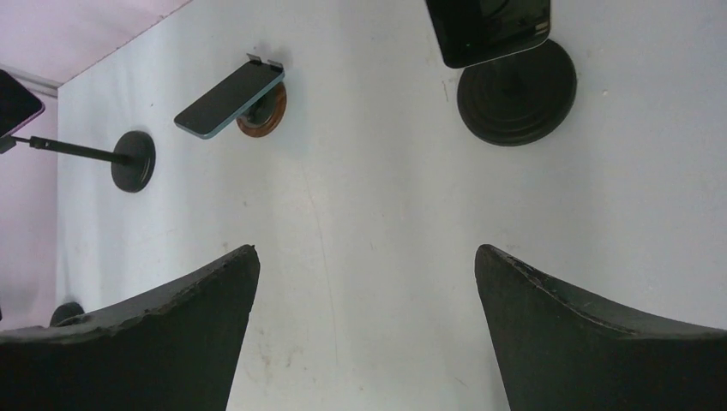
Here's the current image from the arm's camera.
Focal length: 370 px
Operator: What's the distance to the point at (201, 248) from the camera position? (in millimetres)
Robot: 569 mm, roughly.
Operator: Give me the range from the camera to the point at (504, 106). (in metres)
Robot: 0.367 m or so.
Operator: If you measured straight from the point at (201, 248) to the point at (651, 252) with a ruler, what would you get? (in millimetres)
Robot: Just about 562 mm.
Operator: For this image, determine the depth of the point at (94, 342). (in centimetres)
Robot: 6.1 cm.
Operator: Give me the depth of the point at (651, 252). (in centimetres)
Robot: Estimated at 31.3 cm.
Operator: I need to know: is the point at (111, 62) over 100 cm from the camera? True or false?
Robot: False.
